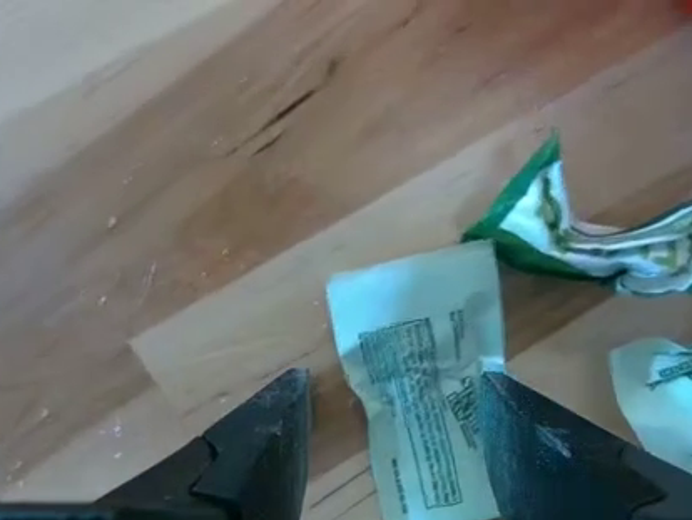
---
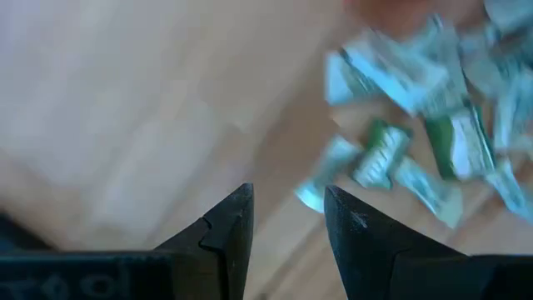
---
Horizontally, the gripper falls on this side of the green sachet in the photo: left
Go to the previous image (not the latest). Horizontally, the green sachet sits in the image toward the right.
